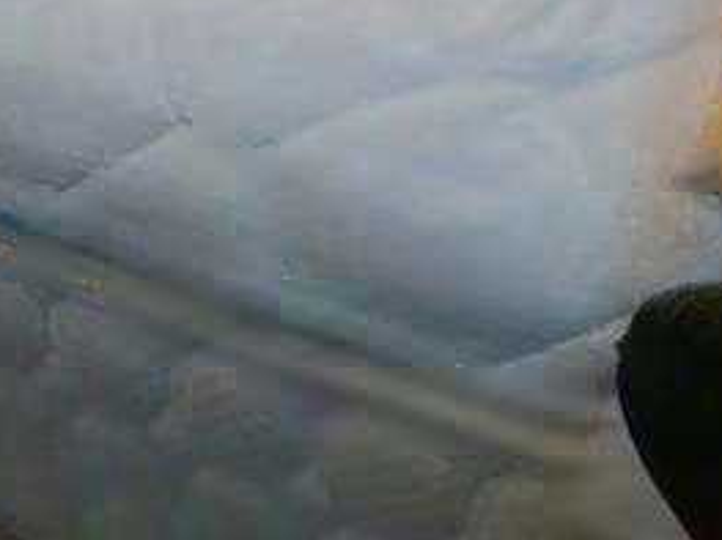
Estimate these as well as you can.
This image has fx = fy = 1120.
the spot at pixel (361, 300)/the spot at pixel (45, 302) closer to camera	The spot at pixel (361, 300)
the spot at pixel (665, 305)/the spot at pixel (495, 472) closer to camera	The spot at pixel (665, 305)
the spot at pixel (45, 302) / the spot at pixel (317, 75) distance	0.143 m
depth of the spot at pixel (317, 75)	0.405 m
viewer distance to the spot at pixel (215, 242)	0.391 m
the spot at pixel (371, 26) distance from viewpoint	0.419 m
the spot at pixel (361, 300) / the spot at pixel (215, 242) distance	0.058 m
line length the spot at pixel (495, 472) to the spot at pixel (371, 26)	0.168 m
